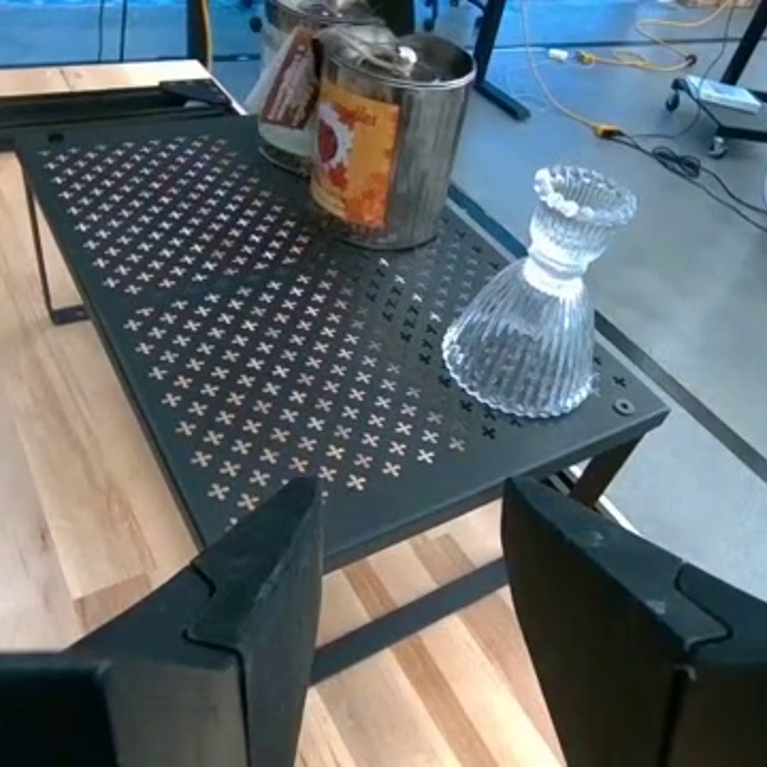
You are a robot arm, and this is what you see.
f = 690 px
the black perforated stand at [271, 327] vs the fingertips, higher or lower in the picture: Higher.
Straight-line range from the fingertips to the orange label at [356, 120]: 0.257 meters.
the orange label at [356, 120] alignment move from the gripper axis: Left: 0.012 meters and up: 0.057 meters.
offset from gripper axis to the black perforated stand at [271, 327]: Left: 0.050 meters and down: 0.029 meters.
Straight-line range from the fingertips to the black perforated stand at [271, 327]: 0.210 meters.
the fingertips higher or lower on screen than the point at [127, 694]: Higher.
